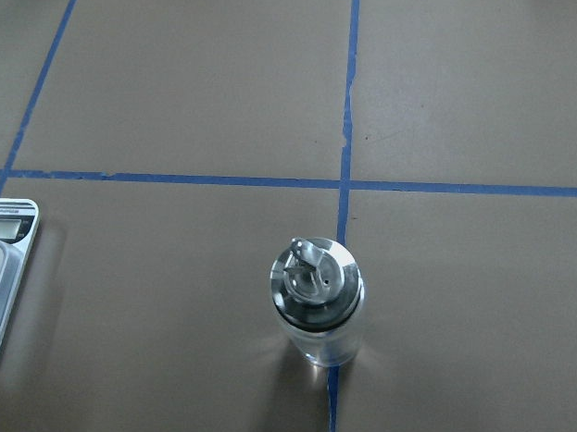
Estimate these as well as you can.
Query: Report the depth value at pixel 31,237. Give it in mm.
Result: 442
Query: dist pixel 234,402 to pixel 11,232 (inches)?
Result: 11.6
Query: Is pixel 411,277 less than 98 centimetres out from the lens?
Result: Yes
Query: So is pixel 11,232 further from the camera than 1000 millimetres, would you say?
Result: No
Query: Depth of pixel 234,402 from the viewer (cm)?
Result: 37.6
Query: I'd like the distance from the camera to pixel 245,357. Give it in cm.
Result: 39.0
